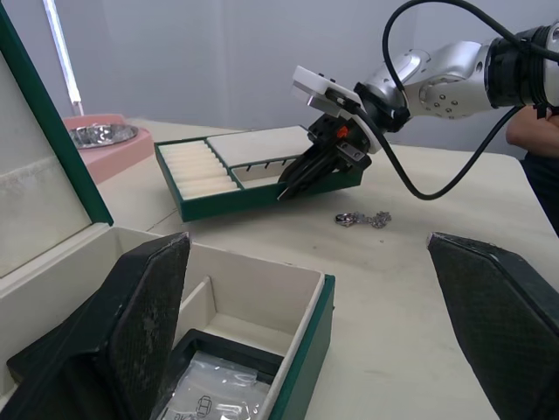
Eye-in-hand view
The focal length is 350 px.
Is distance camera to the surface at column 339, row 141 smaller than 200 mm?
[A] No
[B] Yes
A
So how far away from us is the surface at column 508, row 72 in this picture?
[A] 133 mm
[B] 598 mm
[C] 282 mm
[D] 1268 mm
C
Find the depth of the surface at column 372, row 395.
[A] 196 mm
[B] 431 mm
A
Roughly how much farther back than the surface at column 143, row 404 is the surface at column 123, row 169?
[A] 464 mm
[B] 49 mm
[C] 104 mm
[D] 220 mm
A
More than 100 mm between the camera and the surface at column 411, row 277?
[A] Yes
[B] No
A
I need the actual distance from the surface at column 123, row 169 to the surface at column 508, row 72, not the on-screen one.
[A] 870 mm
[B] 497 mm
B
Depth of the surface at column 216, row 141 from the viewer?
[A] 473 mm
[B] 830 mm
A
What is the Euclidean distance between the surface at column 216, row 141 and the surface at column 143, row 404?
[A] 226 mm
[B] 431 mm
B
